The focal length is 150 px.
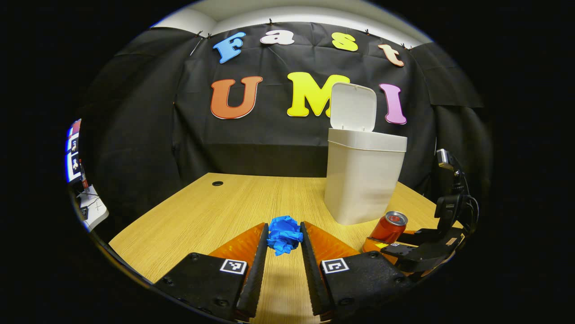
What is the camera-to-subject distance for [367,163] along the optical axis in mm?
279

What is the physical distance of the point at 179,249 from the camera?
0.197 meters

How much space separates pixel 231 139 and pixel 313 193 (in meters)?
0.500

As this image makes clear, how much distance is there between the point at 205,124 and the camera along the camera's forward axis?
26.36 inches

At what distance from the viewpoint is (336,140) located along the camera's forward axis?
0.362 meters

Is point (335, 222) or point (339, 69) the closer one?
point (335, 222)

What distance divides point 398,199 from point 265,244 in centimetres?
56.1

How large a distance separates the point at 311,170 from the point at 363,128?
14.15 inches

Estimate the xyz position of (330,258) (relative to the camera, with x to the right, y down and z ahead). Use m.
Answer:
(0.030, 0.070, 0.073)

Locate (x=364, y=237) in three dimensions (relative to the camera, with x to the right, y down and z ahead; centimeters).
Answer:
(19.5, 20.0, 27.1)

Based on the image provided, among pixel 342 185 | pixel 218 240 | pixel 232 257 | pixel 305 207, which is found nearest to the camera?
pixel 232 257

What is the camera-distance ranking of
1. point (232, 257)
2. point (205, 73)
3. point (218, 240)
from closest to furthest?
point (232, 257)
point (218, 240)
point (205, 73)

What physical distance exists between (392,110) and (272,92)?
0.700 metres

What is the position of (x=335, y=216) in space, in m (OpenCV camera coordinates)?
(0.139, 0.162, 0.361)

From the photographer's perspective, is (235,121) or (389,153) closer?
(389,153)

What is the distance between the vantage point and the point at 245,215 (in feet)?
1.228

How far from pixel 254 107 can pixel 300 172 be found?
0.445 m

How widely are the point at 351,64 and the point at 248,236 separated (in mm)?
1074

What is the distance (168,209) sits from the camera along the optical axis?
330mm

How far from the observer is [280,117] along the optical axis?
680 mm

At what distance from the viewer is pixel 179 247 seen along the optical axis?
0.201 meters

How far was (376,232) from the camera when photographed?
0.194m

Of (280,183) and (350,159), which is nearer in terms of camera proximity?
(350,159)
